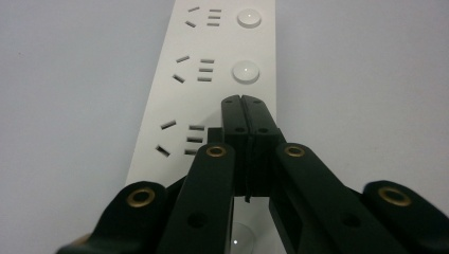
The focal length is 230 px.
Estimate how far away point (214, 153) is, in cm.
7.6
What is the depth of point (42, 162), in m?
0.143
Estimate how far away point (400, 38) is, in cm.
17.8
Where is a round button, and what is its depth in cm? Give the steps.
Location: (245, 70)
Opposite edges: (233, 72), (258, 72)
Span in the image = 258 - 233 = 25 px
Physical span ≈ 1.4 cm
Distance = focal length * physical span / span in the image = 230 * 1.4 / 25 = 12.9 cm
